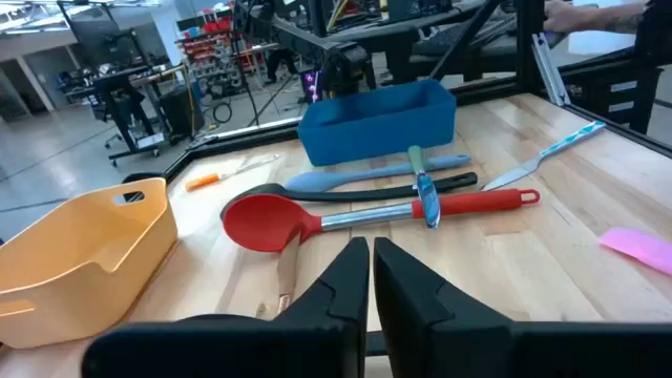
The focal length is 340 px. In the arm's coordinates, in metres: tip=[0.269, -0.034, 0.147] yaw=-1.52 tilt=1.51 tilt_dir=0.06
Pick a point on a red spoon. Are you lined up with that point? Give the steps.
Red spoon: at (265, 218)
Going straight down, the gripper lands: below the image
Error right in the image ≈ -0.115 m
Error up in the image ≈ 0.247 m
Image right, in the arm's axes = (cos(yaw), sin(yaw)) = (cos(-1.52), sin(-1.52)) = (0.051, -0.999)
Image up, in the arm's axes = (-sin(yaw), cos(yaw)) = (0.999, 0.051)
Move = error right * image right + error up * image up = -0.115 * (0.051, -0.999) + 0.247 * (0.999, 0.051) = (0.241, 0.127) m
New position = tip + move = (0.269, -0.034) + (0.241, 0.127) = (0.510, 0.093) m
Distance to move = sqrt(0.241^2 + 0.127^2) = 0.272 m
Lined up (within 0.02 m)? 0.272 >= 0.02, so no
